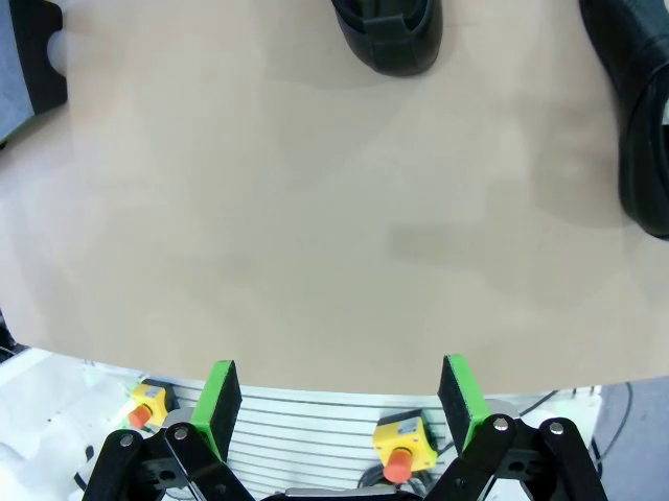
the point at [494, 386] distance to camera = 34.0 centimeters
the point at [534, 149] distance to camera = 27.0 centimeters
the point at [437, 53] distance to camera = 24.9 centimeters
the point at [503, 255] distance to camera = 30.3 centimeters
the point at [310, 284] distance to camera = 36.1 centimeters
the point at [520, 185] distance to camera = 28.2 centimeters
